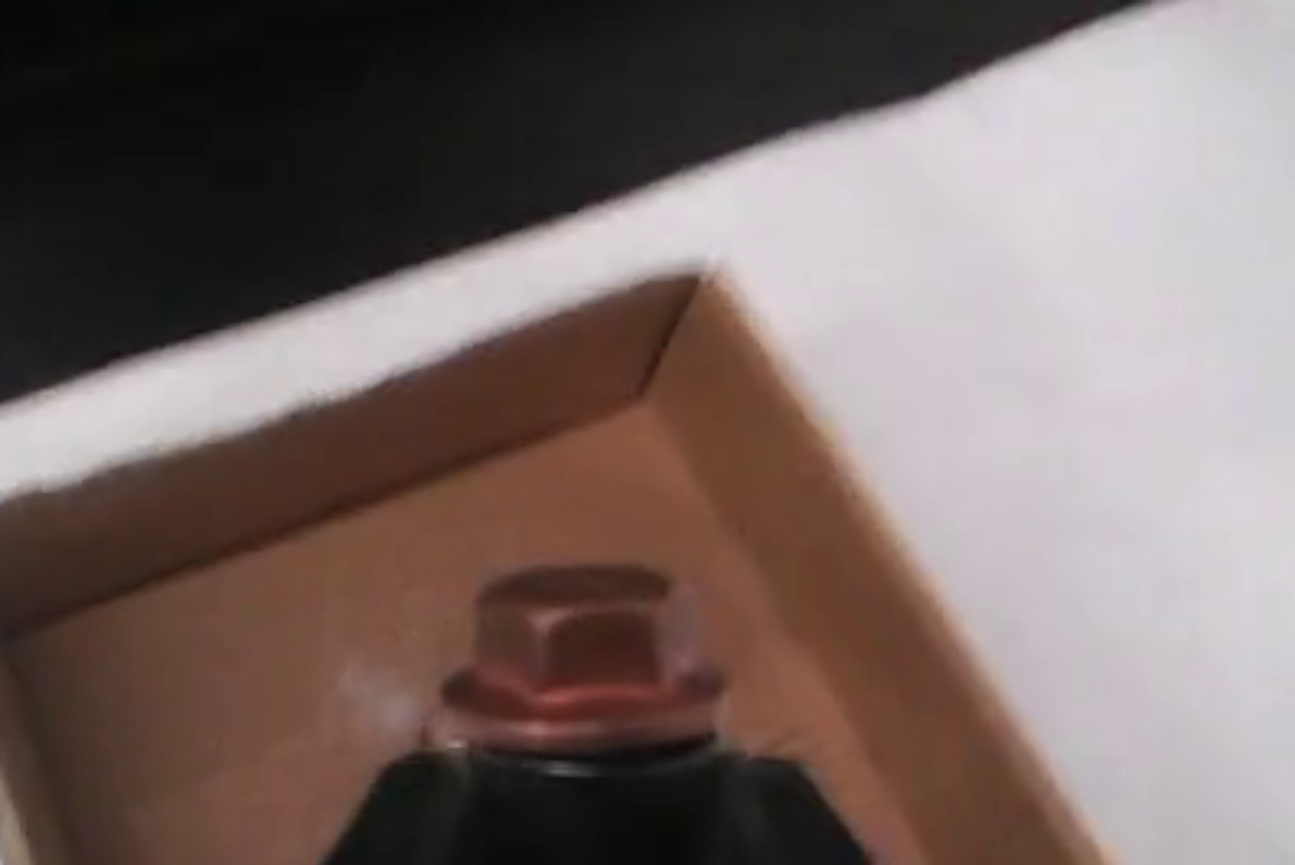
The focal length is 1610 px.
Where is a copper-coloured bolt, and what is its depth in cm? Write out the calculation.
Location: (588, 664)
Opposite edges: (474, 659), (702, 659)
Size in pixels = 702 − 474 = 228 px
Real size ≈ 1.6 cm
Depth = focal length × real size ÷ size in pixels = 1610 × 1.6 ÷ 228 = 11.3 cm
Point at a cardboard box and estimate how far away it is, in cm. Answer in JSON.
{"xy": [190, 644], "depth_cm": 27.8}
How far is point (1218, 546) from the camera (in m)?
0.312
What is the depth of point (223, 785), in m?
0.268
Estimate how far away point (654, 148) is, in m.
0.342
